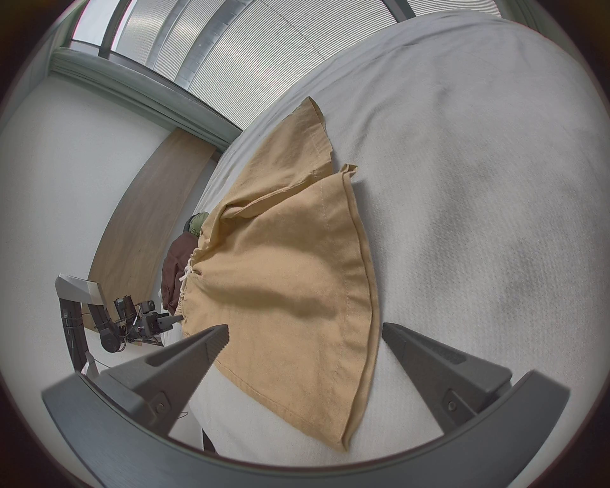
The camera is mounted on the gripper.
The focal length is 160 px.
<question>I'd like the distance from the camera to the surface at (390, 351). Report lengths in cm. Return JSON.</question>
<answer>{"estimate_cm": 7.7}</answer>
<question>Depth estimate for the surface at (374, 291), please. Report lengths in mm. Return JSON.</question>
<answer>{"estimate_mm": 95}</answer>
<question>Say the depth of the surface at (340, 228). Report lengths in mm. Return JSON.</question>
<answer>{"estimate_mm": 109}</answer>
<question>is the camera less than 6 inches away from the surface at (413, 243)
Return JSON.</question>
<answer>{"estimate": true}</answer>
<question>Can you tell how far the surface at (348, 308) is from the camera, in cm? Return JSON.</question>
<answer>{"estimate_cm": 10.5}</answer>
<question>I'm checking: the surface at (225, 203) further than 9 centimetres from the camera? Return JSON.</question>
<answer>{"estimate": true}</answer>
